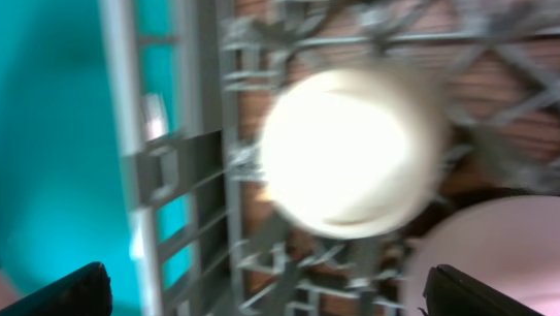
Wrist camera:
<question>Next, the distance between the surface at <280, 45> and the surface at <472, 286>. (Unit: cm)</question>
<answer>About 13.7 centimetres, straight-line.</answer>
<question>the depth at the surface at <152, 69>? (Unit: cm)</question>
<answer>I'd say 26.0 centimetres.</answer>
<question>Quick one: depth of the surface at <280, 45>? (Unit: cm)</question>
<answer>17.4 centimetres from the camera.</answer>
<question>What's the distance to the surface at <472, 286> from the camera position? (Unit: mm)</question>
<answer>Roughly 78 millimetres from the viewpoint.</answer>
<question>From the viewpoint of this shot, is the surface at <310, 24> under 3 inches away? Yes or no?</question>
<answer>no</answer>
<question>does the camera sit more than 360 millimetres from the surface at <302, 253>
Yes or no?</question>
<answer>no</answer>
